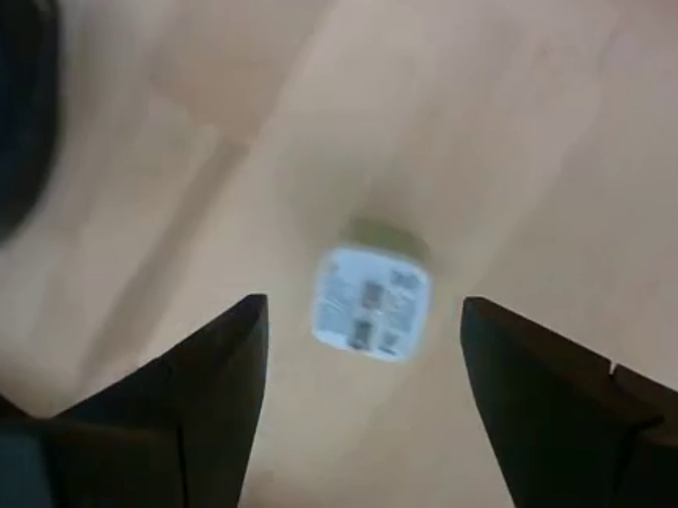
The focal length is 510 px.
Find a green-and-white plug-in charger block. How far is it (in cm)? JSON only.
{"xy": [374, 281], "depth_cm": 14.4}
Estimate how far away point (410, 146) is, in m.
0.172
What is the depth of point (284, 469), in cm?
20.6
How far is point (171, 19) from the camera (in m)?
0.178
